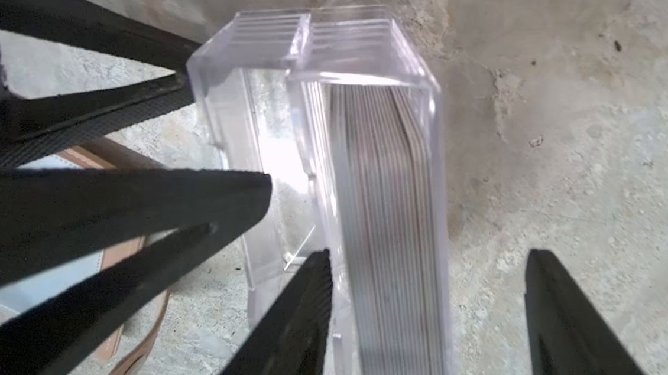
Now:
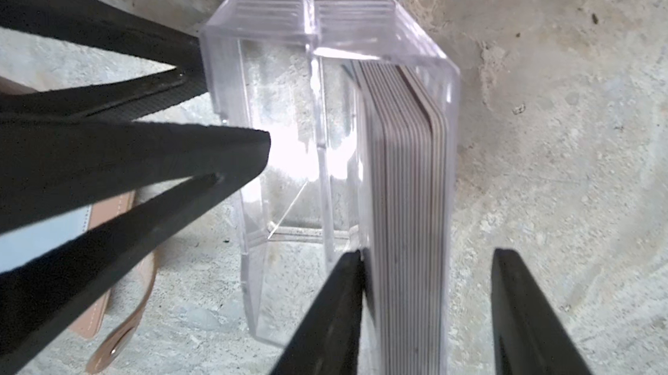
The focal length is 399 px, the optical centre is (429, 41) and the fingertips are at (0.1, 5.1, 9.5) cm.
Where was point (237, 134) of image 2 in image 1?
[233, 177]
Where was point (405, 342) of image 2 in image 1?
out of view
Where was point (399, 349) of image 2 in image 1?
out of view
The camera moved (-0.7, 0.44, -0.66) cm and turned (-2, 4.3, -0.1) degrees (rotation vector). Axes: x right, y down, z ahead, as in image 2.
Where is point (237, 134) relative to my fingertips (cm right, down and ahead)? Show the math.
Match in image 1: (233, 177)
Lens distortion: small
With the camera's turn undone = (233, 177) rotated by (2, -4.3, 0.1) degrees = (197, 166)
Disparity in x = 197 − 237 = -40 px
Pixels from centre = 197 − 429 = -232 px
Depth = (focal length × move right − pixels from centre × move ahead) / disparity = (399 × (-0.7) − (-232) × (-0.66)) / (-40) = (-279.3 − 153.12) / (-40) = -432.42 / (-40) = 10.8 cm
Right of the camera ≈ -5.2 cm
Down from the camera ≈ 2.3 cm
From the fingertips = (right, down, depth) − fingertips = (-5.2, 2.3, 10.8) − (0.1, 5.1, 9.5) = (-5.3, -2.8, 1.3) cm
Between the fingers? no
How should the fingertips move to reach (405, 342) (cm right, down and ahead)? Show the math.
Match in image 1: out of view, so can't triangulate
Depth ≈ 8.9 cm
Right of the camera ≈ -0.5 cm
Down from the camera ≈ 6.3 cm
From the fingertips = (right, down, depth) − fingertips = (-0.5, 6.3, 8.9) − (0.1, 5.1, 9.5) = (-0.6, 1.2, -0.6) cm
Between the fingers? yes
